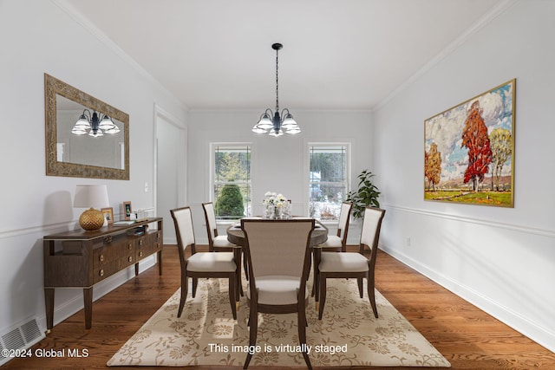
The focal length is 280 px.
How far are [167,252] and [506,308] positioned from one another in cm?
479

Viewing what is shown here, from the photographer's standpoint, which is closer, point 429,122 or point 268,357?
point 268,357

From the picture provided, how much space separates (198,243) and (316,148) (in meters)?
3.19

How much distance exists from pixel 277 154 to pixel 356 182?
1760mm

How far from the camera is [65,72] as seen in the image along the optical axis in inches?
101

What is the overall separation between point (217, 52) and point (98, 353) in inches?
125

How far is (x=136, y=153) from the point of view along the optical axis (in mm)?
3805

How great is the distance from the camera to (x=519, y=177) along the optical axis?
2.37 m

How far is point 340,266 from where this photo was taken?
2.55 meters

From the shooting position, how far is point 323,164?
19.6ft

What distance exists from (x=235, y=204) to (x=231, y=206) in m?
0.11

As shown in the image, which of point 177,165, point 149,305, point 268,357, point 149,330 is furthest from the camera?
point 177,165

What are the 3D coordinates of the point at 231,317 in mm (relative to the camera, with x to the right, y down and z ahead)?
(-428, 1224, 2586)

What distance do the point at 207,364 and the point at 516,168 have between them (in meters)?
2.91

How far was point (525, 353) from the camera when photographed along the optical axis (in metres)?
2.04

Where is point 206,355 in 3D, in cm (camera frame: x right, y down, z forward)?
(-51, 122, 200)

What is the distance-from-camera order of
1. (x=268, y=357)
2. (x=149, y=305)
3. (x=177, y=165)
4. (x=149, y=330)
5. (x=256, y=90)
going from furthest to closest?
(x=177, y=165)
(x=256, y=90)
(x=149, y=305)
(x=149, y=330)
(x=268, y=357)

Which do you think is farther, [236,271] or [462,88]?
[462,88]

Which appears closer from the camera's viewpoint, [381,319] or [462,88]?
[381,319]

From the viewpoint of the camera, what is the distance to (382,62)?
3.65m

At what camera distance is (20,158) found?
212cm

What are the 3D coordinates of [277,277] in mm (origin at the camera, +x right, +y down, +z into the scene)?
(3, 674, 2037)

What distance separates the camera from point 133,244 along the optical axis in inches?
118
